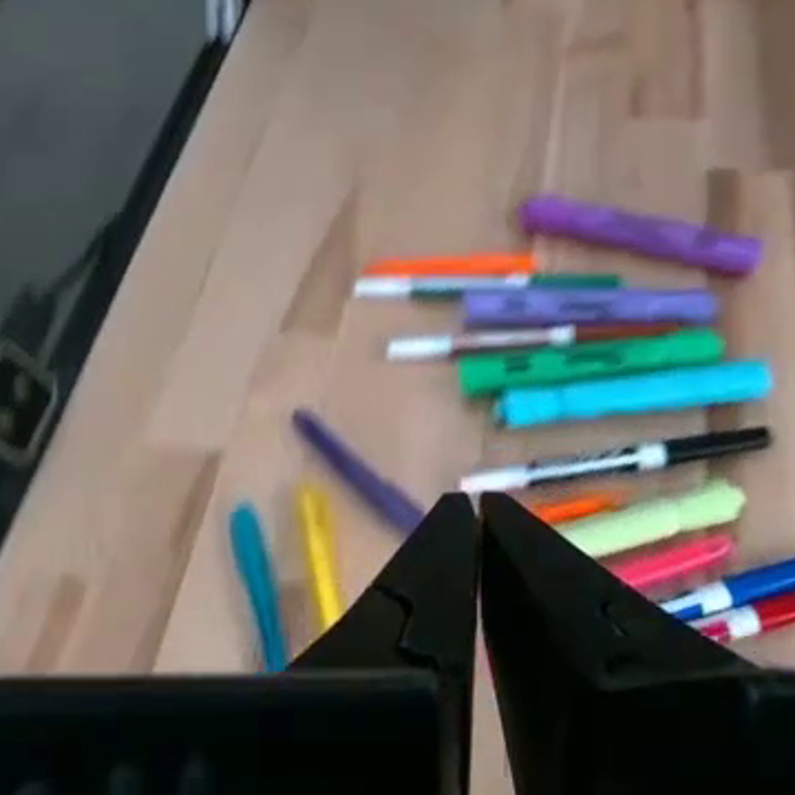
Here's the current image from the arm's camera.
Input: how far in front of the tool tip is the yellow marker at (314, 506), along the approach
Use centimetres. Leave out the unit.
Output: 19.3
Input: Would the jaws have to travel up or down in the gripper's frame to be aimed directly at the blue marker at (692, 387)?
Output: down
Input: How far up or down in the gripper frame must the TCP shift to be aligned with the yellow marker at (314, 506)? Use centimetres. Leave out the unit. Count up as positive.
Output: -10.5
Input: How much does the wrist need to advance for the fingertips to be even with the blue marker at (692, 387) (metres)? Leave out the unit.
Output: 0.207
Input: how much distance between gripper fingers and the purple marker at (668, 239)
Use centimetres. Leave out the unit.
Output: 29.9
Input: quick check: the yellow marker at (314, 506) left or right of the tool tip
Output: left
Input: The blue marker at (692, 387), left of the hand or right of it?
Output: right
